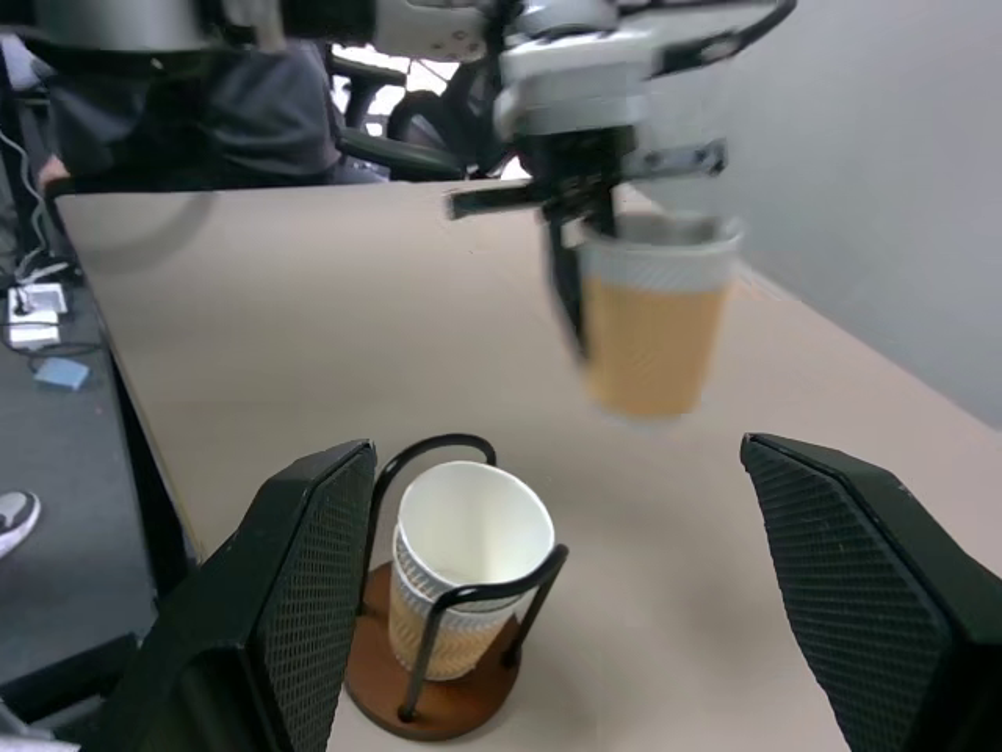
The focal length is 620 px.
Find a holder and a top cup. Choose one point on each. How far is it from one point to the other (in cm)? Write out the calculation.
Holder: at (415, 708), depth ≈ 30.2 cm
Top cup: at (475, 525), depth ≈ 30.2 cm
Gap across the image ≈ 9.6 cm
Depth gap = 30.2 − 30.2 = 0.0 cm
Straight-line distance = √(gap across the image² + depth gap²) = √(9.6² + 0.0²) = 9.6 cm
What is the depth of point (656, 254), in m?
0.241
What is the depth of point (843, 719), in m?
0.076
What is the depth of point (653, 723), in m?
0.329
